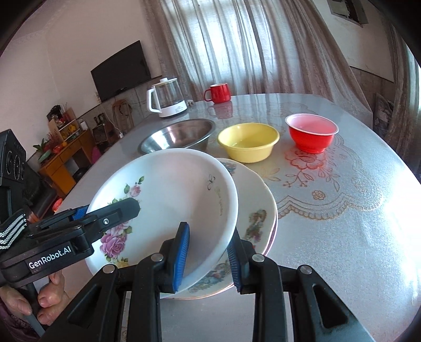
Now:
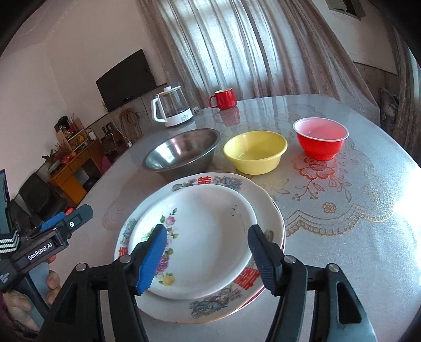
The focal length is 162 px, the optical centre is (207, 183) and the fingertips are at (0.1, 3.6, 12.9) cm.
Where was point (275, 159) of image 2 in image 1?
[267, 148]
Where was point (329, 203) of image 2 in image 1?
[318, 191]
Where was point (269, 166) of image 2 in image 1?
[261, 155]
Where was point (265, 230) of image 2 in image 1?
[258, 210]
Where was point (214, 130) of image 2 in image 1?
[209, 120]
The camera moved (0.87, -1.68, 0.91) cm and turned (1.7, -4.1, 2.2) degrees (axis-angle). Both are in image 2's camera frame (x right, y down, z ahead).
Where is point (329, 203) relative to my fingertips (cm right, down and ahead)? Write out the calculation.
Match in image 1: (318, 191)
Lens distortion: too large to triangulate
Estimated depth ≈ 17.5 cm
Right of the camera ≈ 16.9 cm
Down from the camera ≈ 2.8 cm
From the fingertips = (right, down, depth) - fingertips = (16.9, 2.8, 17.5) - (0.1, 3.6, 12.9) = (16.8, -0.8, 4.6) cm
Between the fingers? no
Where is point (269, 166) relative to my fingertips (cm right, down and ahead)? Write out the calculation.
Match in image 1: (261, 155)
Lens distortion: small
With the camera's turn undone = (261, 155) rotated by (-1.7, 4.1, -2.2) degrees = (273, 157)
Parallax in y = 157 - 166 = -9 px, too small to triangulate
Estimated depth ≈ 24.2 cm
Right of the camera ≈ 9.8 cm
Down from the camera ≈ -2.7 cm
From the fingertips = (right, down, depth) - fingertips = (9.8, -2.7, 24.2) - (0.1, 3.6, 12.9) = (9.7, -6.3, 11.3) cm
Between the fingers? no
